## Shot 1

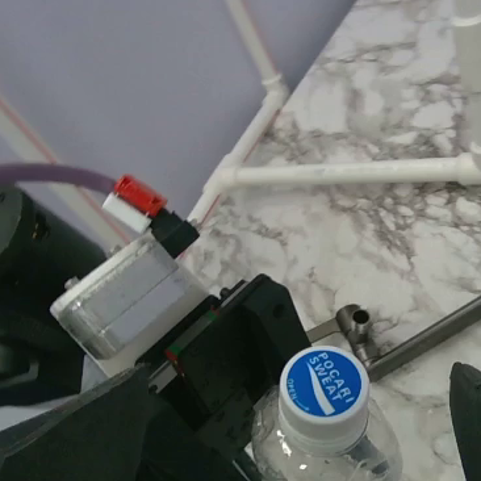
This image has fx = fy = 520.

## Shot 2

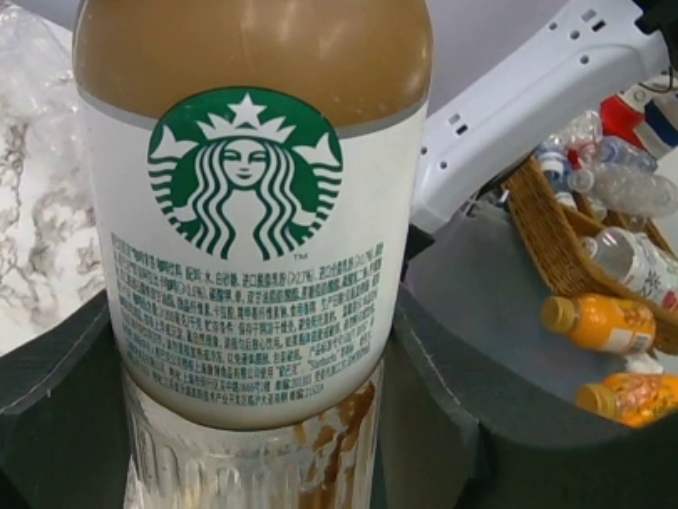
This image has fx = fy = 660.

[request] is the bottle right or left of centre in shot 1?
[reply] Right.
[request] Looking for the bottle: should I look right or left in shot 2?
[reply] Right.
